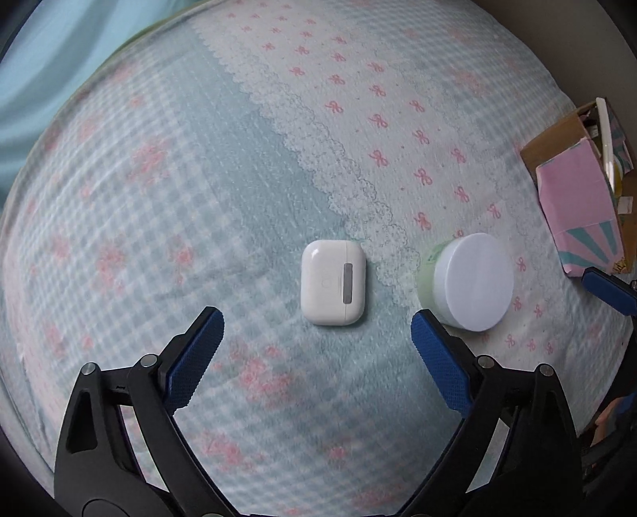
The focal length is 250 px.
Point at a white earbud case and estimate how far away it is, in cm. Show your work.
Position in the image: (332, 283)
Edge pixels: (332, 325), (334, 240)
Size in the image = sqrt((334 - 332)**2 + (325 - 240)**2) = 85 px
Physical size ~ 5.8 cm
Distance from the camera = focal length * physical size / size in the image = 250 * 5.8 / 85 = 17.1 cm
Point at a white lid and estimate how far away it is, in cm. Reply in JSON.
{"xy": [473, 281], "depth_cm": 13.9}
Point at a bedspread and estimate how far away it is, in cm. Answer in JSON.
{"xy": [159, 198], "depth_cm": 17.6}
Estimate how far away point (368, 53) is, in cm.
20.6
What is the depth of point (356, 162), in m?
0.185
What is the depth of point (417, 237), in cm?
18.1
